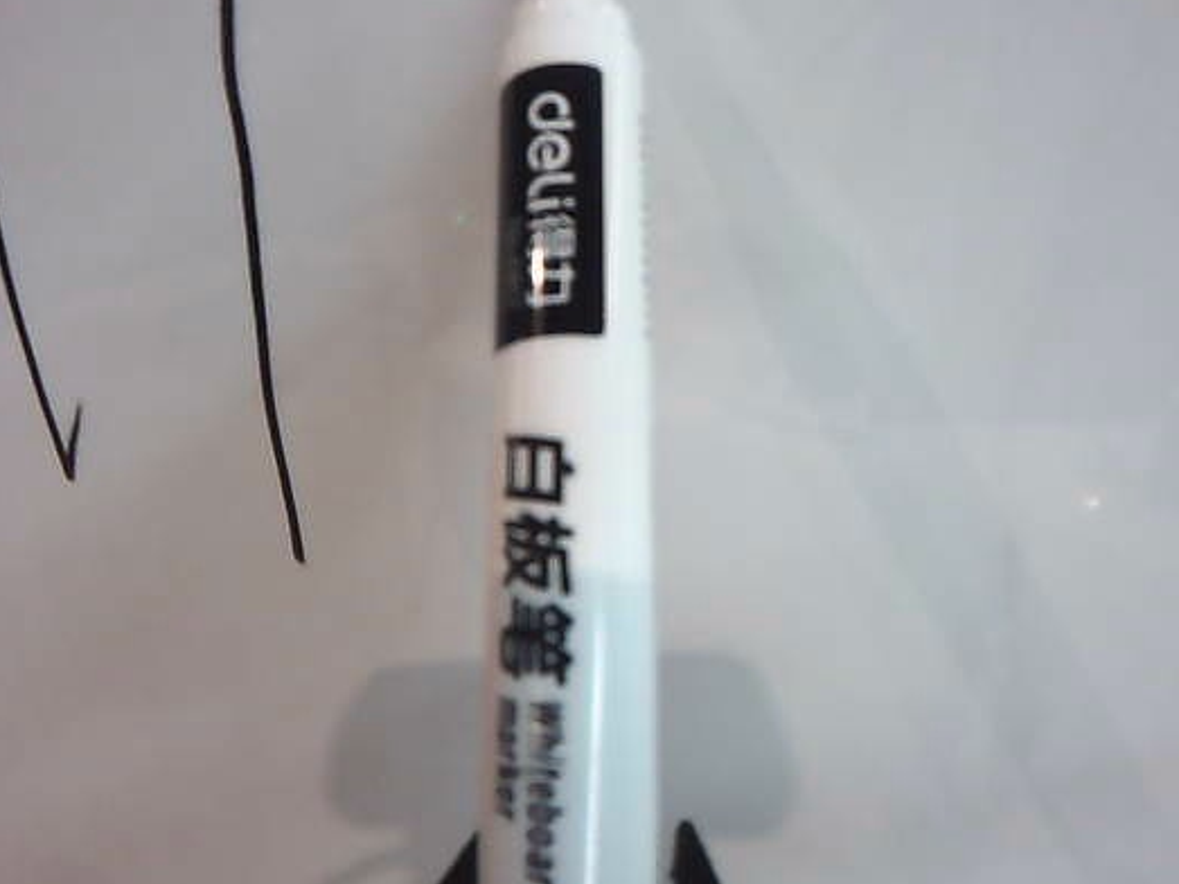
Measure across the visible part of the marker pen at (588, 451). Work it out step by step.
Actual size ≈ 1.4 cm
Edge pixels: (499, 451), (652, 451)
Size in the image = 652 - 499 = 153 px
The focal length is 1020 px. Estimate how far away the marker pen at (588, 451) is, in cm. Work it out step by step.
Distance = focal length * actual size / size in the image = 1020 * 1.4 / 153 = 9.3 cm
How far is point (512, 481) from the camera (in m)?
0.087
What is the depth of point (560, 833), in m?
0.079
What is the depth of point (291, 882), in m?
0.233
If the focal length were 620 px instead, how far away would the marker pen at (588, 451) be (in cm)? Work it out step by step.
Distance = focal length * actual size / size in the image = 620 * 1.4 / 153 = 5.7 cm
